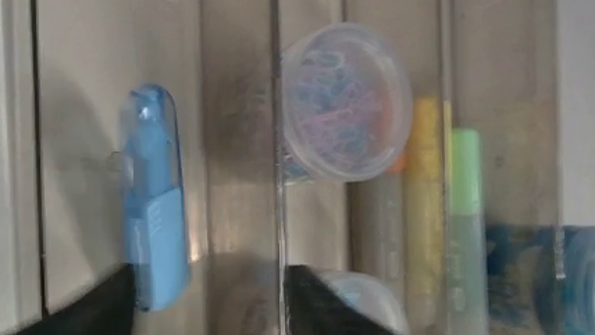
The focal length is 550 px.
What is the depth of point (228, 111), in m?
0.210
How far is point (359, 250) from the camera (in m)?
0.267
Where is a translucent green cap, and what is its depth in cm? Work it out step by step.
Pixel: (465, 138)
Endpoints: (465, 128), (465, 214)
Apparent size = 214 - 128 = 86 px
True size ≈ 4.4 cm
Depth = focal length · true size / apparent size = 550 · 4.4 / 86 = 28.1 cm
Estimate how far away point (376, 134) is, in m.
0.207
